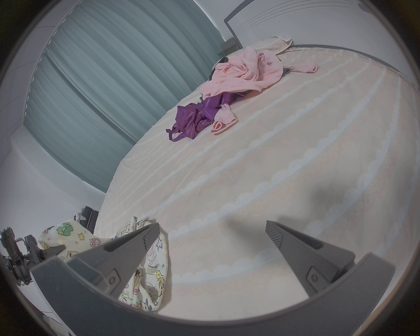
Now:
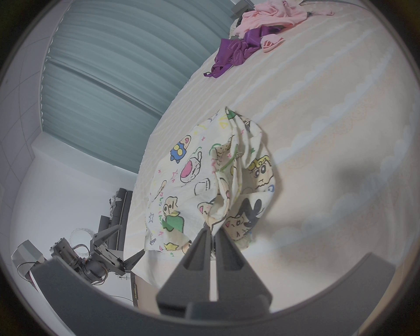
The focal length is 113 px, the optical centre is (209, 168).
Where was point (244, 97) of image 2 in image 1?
[173, 201]
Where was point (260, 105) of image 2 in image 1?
[177, 222]
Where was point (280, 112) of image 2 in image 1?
[185, 243]
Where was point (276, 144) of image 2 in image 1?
[174, 270]
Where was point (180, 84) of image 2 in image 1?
[158, 115]
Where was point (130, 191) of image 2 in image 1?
[96, 212]
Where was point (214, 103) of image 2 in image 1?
[158, 183]
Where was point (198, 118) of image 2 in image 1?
[146, 191]
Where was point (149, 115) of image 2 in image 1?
[123, 139]
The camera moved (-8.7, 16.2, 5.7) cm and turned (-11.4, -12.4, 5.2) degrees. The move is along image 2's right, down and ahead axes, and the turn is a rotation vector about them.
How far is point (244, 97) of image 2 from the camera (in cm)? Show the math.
In image 1: (173, 201)
Lens distortion: too large to triangulate
Depth by eye ≈ 19.2 cm
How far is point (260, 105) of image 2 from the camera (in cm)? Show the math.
In image 1: (177, 222)
Lens distortion: too large to triangulate
Depth by eye ≈ 15.8 cm
